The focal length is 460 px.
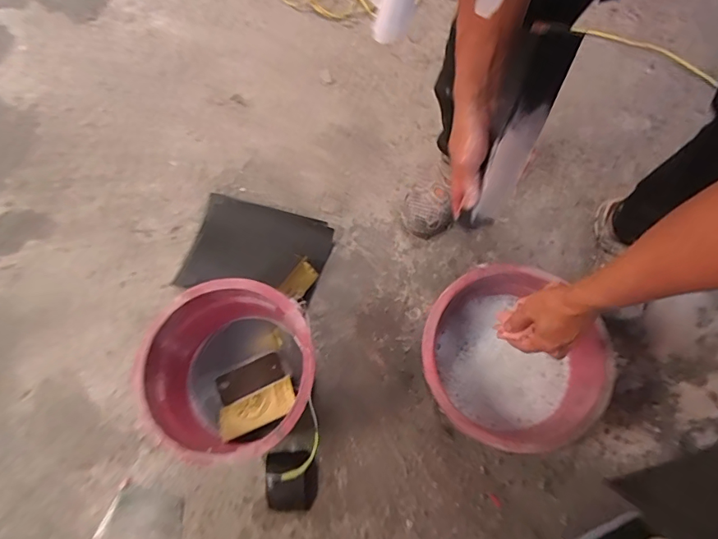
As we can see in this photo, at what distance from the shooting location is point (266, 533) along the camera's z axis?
0.846 metres

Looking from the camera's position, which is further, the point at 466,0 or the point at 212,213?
the point at 212,213

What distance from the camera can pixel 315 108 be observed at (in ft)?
3.724

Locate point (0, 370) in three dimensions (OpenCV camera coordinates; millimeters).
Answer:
(-769, 216, 993)

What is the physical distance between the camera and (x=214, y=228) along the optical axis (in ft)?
3.502

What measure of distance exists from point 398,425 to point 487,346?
0.773 ft

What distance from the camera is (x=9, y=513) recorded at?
0.925 meters

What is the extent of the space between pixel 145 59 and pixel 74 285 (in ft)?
2.084

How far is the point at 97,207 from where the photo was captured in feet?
3.624

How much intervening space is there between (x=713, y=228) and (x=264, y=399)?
0.692 meters

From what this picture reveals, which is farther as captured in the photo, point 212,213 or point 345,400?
point 212,213

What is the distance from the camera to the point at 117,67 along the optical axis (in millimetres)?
1259

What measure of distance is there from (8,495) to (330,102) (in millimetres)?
1099

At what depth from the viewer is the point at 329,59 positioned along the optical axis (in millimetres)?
1170

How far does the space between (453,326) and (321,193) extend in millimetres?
446

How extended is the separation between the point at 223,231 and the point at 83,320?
0.360 meters

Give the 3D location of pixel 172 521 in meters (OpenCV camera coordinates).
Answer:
(-0.348, 0.469, 0.864)

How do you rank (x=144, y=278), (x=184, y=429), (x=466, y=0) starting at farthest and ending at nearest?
(x=144, y=278)
(x=184, y=429)
(x=466, y=0)

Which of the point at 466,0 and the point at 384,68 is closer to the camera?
the point at 466,0

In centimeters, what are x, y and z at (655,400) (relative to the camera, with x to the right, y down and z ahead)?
(54.9, 24.3, 85.9)

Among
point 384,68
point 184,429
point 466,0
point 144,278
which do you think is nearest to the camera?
point 466,0

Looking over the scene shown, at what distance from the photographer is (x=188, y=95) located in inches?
46.58

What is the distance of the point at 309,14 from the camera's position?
1.206 metres
